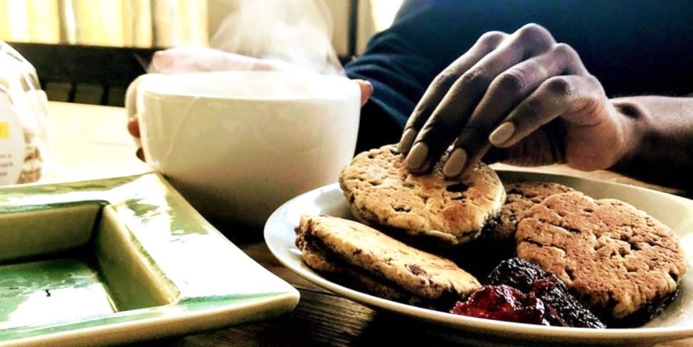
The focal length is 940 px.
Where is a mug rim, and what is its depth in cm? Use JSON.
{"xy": [323, 93], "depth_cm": 53.0}
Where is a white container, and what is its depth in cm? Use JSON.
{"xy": [247, 136], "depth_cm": 46.0}
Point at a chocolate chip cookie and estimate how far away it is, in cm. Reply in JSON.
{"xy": [379, 263], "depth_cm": 35.9}
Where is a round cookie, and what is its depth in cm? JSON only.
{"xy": [420, 196], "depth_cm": 41.7}
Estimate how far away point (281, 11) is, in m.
0.66
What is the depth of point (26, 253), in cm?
41.0
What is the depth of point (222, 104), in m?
0.46
